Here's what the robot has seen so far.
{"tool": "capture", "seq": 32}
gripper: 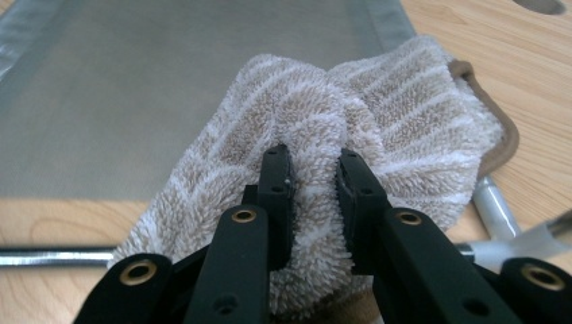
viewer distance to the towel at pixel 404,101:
13.2 cm
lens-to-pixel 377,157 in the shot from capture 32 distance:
11.7 cm
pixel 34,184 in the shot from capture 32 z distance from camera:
12.6 cm
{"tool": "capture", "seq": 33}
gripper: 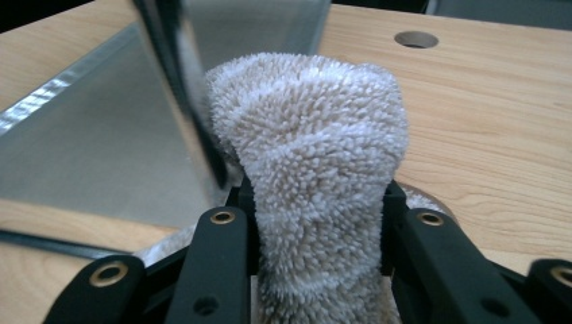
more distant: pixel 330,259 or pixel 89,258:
Pixel 89,258
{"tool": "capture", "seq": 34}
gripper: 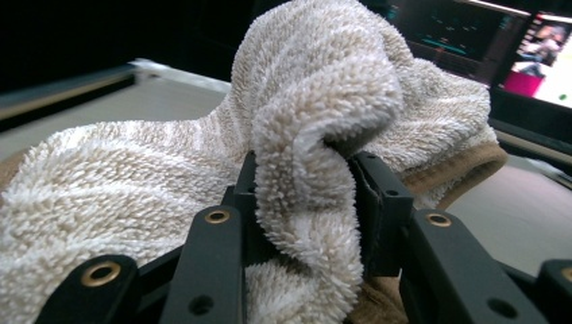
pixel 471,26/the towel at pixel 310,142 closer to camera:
The towel at pixel 310,142
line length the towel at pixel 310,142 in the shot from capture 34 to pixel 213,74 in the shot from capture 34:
148.3 cm
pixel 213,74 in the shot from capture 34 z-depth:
144.5 cm
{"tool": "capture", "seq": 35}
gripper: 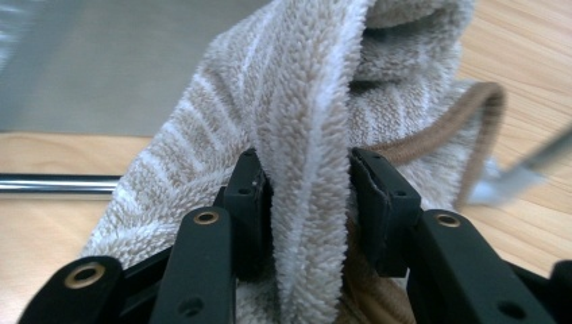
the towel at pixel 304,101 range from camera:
7.0 cm
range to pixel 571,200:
15.3 cm
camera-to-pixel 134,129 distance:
13.6 cm
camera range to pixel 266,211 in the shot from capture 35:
8.3 cm
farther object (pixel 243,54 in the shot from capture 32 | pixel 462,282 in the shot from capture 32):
Pixel 243,54 in the shot from capture 32
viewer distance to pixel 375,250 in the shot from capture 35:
7.7 cm
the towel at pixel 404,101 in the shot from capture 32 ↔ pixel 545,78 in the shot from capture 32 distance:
14.7 cm
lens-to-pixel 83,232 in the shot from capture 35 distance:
10.9 cm
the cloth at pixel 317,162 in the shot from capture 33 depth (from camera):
7.4 cm
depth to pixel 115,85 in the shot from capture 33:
30.1 cm
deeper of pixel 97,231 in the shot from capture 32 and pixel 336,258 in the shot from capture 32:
Pixel 97,231 in the shot from capture 32
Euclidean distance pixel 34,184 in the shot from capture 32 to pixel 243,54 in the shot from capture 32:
12.9 cm
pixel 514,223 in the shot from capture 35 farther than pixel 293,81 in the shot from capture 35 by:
6.8 cm
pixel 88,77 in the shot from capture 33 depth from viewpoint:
31.6 cm
